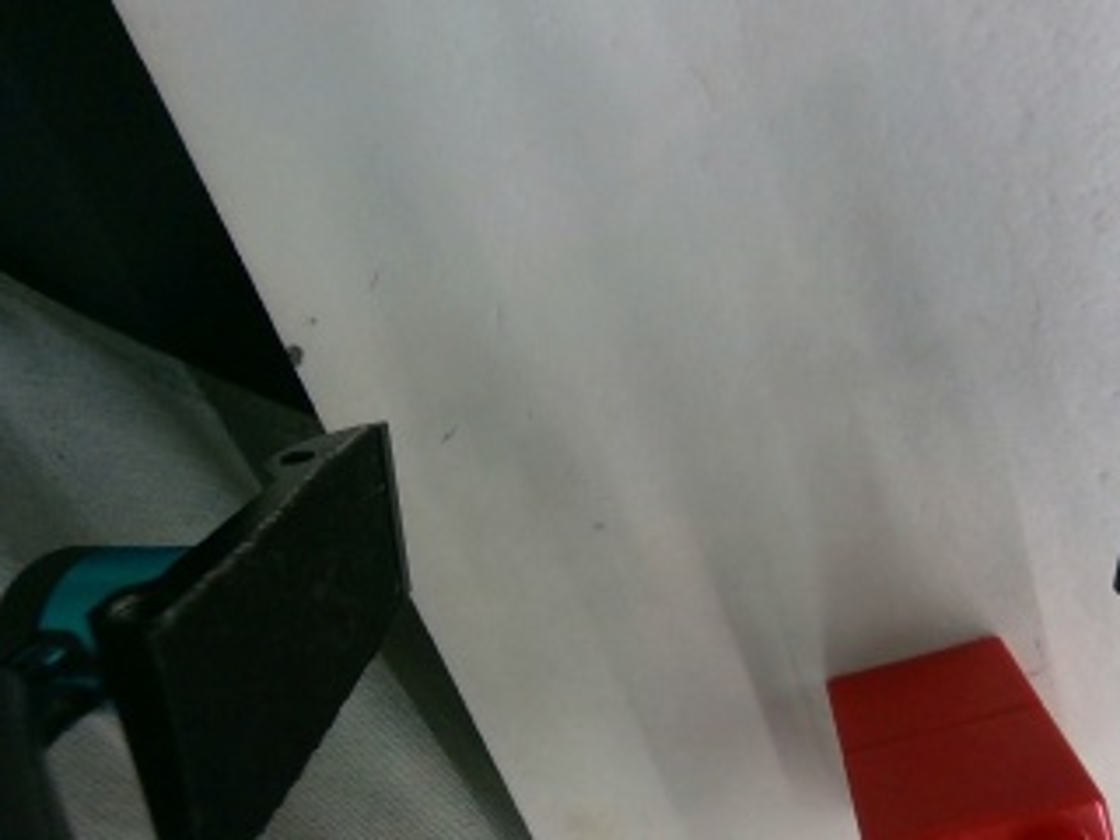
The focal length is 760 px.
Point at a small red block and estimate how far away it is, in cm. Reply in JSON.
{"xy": [960, 743], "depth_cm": 11.0}
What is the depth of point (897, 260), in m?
0.12
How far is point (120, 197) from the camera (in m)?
0.23
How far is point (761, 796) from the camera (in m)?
0.14
